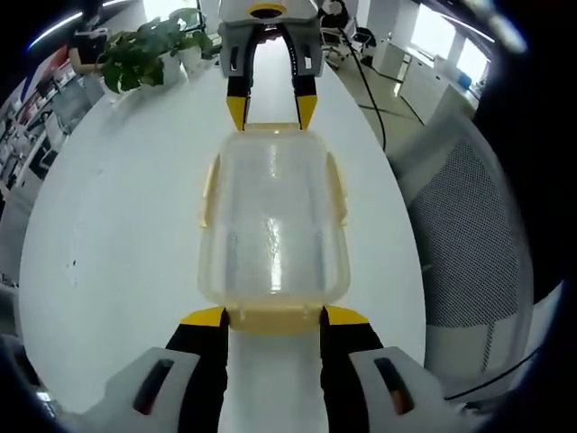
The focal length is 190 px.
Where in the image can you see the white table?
[117, 234]

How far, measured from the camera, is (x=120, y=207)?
0.241m

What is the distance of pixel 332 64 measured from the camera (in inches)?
90.64

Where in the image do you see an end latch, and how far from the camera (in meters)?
(275, 320), 0.106 meters

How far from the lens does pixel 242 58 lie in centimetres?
13.5

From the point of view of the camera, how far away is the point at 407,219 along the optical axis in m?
0.246

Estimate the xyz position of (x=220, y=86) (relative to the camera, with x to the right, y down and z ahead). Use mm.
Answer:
(-168, -353, 401)

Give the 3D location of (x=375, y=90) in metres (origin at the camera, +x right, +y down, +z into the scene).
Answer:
(1.323, -1.834, 2.055)

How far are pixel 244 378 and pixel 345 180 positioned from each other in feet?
0.964

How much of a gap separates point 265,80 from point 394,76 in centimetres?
372.5

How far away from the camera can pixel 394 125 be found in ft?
5.537

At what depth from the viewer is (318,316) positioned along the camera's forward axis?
10.6 cm

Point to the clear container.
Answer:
[273, 225]

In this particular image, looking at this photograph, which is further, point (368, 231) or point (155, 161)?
point (155, 161)

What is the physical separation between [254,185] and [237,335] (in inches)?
6.52

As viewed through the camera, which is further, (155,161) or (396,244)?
(155,161)

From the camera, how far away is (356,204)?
25.3cm

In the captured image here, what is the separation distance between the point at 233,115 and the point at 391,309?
29.3cm

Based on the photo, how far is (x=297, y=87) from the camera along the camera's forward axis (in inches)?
6.12
